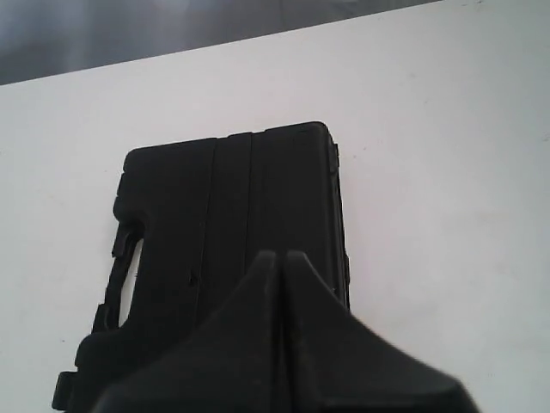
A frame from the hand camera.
The camera sees point (96,207) at a depth of nineteen inches.
The difference in camera distance, point (141,124) minus point (32,329), is four inches.
Point (136,104) has a depth from the camera of twenty-two inches.
Point (352,81) has a depth from the camera of nineteen inches.
The distance from the camera to point (138,246) is seventeen inches.
From where the picture was taken, point (203,182) is about sixteen inches away.
From point (141,124) to point (138,246) it is seven inches.
